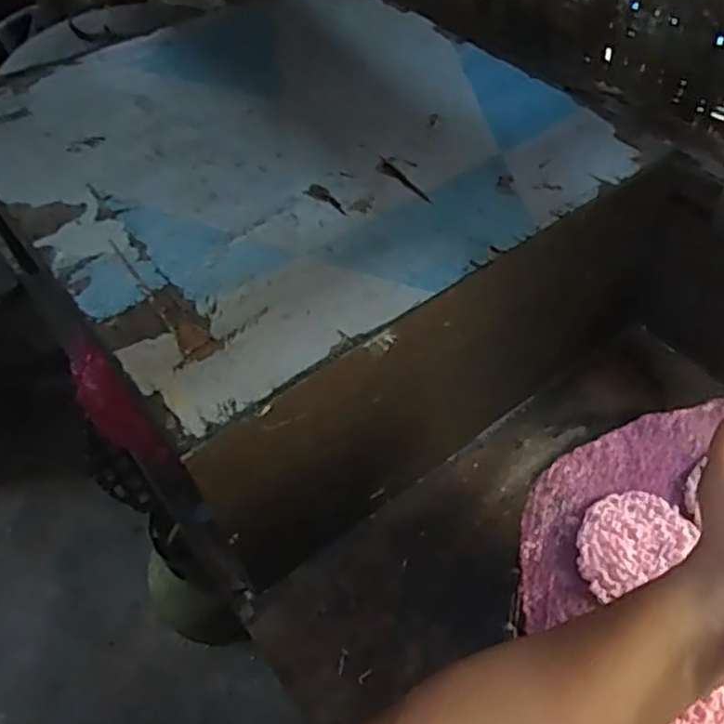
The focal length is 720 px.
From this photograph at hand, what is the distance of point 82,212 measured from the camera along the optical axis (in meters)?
0.683

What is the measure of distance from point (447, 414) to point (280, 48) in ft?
1.591

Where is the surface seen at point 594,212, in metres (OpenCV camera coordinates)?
(0.213, -0.136, 0.632)

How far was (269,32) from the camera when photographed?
892mm

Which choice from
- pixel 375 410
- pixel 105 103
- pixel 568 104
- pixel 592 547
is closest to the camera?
pixel 592 547

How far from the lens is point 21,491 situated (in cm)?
172.5

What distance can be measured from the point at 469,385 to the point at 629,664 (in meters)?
0.386

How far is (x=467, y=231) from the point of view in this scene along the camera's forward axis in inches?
24.46

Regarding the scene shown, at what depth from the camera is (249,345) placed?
0.561 m

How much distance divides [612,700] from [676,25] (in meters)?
0.783

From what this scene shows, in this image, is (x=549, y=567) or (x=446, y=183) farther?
(x=446, y=183)

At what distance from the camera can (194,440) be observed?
0.508m

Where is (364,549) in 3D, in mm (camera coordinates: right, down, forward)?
(7, 178, 694)

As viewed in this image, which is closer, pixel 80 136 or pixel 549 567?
pixel 549 567

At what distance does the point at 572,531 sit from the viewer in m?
0.457

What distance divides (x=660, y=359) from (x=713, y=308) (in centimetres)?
8.5

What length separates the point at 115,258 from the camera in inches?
24.99

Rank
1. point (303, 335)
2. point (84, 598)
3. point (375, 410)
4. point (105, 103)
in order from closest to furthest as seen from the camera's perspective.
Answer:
point (303, 335), point (375, 410), point (105, 103), point (84, 598)

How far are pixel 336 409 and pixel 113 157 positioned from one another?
367 mm

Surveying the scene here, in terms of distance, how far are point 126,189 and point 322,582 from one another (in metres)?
0.408

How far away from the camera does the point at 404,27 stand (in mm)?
873

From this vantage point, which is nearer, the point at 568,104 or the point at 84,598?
the point at 568,104

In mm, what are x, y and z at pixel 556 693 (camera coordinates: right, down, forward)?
(88, 147, 314)
